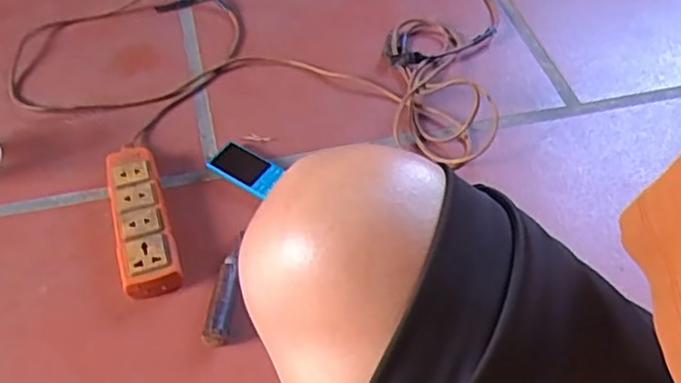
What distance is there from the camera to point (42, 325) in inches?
26.66

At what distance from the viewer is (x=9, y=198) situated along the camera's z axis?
2.648 ft

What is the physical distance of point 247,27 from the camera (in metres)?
1.074

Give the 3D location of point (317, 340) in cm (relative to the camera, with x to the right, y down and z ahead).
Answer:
(-0.9, 6.0, 25.3)

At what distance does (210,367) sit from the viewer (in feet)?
2.187

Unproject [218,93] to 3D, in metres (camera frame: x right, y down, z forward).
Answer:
(-0.172, -0.138, 0.886)

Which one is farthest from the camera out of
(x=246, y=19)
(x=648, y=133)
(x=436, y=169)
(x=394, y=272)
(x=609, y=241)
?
(x=246, y=19)

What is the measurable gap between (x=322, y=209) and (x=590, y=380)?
5.58 inches

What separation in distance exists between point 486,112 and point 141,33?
544mm

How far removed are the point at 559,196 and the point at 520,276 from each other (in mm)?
586

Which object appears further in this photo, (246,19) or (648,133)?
(246,19)

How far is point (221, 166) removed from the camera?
0.794m

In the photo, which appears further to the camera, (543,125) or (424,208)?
(543,125)

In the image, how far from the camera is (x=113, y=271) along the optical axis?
71.4 centimetres

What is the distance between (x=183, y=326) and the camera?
0.689 meters

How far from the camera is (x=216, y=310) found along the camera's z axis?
0.665 meters

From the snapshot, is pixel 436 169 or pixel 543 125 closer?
pixel 436 169

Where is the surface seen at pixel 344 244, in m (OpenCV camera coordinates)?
(0.001, 0.020, 0.240)

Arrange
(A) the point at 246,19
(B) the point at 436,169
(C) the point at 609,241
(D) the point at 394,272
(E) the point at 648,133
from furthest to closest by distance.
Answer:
(A) the point at 246,19
(E) the point at 648,133
(C) the point at 609,241
(B) the point at 436,169
(D) the point at 394,272

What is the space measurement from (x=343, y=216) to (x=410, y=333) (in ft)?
0.172

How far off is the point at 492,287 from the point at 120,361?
52.5 cm

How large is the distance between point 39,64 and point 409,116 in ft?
1.795

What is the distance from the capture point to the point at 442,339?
9.62 inches
